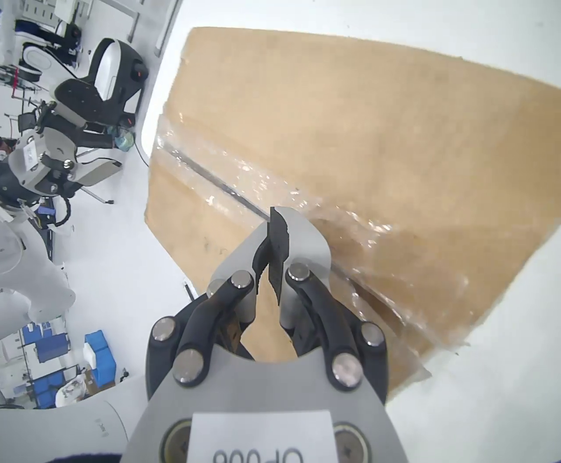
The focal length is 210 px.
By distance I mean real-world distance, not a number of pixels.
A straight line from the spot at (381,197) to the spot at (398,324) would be 6.6 centimeters long.
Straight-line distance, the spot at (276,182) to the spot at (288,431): 12.8 centimeters.
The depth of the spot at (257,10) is 34.0 centimeters.
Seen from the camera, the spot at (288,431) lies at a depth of 4.5 centimeters.
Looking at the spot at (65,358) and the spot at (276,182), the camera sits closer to the spot at (276,182).
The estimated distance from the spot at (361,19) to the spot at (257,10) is 35.3 centimeters.
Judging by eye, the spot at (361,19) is 10.9 centimeters from the camera.
